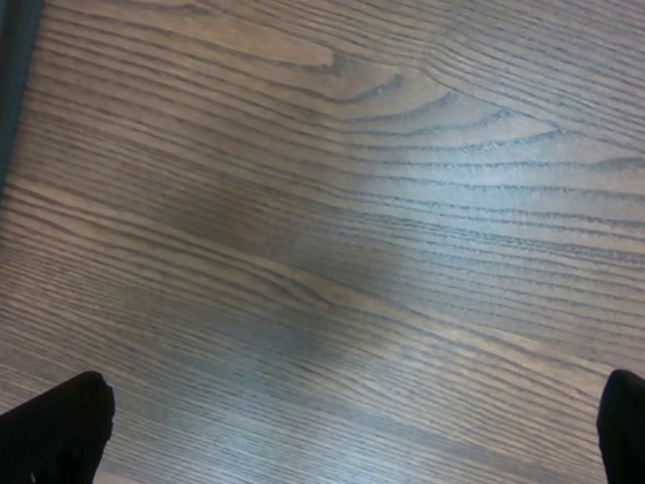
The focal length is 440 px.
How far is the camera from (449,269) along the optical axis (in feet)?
0.824

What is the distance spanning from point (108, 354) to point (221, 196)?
119 millimetres

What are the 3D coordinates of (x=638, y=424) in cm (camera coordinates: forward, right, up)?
(7.1, 5.4, -3.1)

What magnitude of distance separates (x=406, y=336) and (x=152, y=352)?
0.153 metres

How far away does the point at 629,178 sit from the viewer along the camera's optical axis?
0.785 ft

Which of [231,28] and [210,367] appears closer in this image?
[231,28]

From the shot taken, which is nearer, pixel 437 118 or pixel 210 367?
pixel 437 118

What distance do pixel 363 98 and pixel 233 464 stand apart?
0.769 ft

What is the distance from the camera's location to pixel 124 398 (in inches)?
10.72

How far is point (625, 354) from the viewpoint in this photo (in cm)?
25.0

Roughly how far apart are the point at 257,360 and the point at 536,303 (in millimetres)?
170

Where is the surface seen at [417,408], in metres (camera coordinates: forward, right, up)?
(0.262, 0.058, -0.101)

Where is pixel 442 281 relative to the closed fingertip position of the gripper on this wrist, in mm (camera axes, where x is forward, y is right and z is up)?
(157, 67, 11)

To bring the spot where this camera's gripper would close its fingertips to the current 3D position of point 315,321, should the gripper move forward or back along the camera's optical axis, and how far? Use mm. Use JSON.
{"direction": "forward", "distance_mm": 164}

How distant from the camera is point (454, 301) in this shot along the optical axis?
9.96 inches

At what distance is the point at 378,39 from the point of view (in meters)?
0.240

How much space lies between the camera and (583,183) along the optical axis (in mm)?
241

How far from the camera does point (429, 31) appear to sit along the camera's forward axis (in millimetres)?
238

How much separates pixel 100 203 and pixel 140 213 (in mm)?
24

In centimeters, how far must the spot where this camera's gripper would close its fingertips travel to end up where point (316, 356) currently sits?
17.0

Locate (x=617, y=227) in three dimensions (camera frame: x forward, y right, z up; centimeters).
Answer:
(24.3, 17.1, 0.8)

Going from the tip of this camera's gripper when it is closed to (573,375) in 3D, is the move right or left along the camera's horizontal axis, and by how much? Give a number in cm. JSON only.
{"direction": "right", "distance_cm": 4.9}

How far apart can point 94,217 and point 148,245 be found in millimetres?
35

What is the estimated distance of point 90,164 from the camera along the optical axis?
25.7 centimetres
